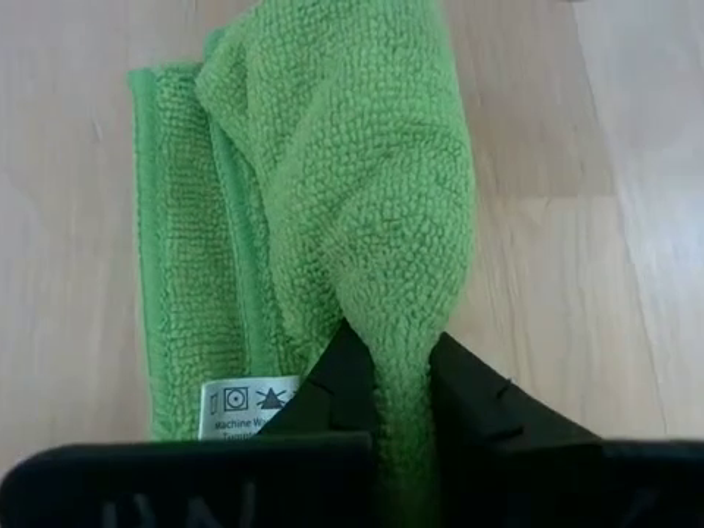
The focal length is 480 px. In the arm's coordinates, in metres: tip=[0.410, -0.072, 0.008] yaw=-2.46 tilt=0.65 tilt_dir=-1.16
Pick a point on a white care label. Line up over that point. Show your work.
White care label: at (241, 401)
Spot straight below the gripper: (372, 357)
Offset right in the picture ≈ -0.034 m
Offset up in the picture ≈ -0.011 m
Picture right, in the arm's axes = (cos(yaw), sin(yaw)) = (cos(-2.46), sin(-2.46)) = (-0.777, -0.630)
Picture up, in the arm's axes = (-sin(yaw), cos(yaw)) = (0.630, -0.777)
Move = offset right × picture right + offset up × picture up = -0.034 × (-0.777, -0.630) + (-0.011) × (0.630, -0.777) = (0.019, 0.030) m
Target = tip + move = (0.410, -0.072) + (0.019, 0.030) = (0.429, -0.042) m
Distance to move = √(0.019² + 0.030²) = 0.036 m
Lined up before moving (within 0.02 m)? 0.036 ≥ 0.02, so no
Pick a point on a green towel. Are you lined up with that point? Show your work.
Green towel: at (302, 141)
Spot straight below the gripper: (372, 357)
Offset right in the picture ≈ -0.023 m
Offset up in the picture ≈ 0.048 m
Picture right, in the arm's axes = (cos(yaw), sin(yaw)) = (cos(-2.46), sin(-2.46)) = (-0.777, -0.630)
Picture up, in the arm's axes = (-sin(yaw), cos(yaw)) = (0.630, -0.777)
Move = offset right × picture right + offset up × picture up = -0.023 × (-0.777, -0.630) + 0.048 × (0.630, -0.777) = (0.048, -0.023) m
Target = tip + move = (0.410, -0.072) + (0.048, -0.023) = (0.458, -0.095) m
Distance to move = √(0.048² + (-0.023)²) = 0.053 m
Lined up (within 0.02 m)? 0.053 ≥ 0.02, so no
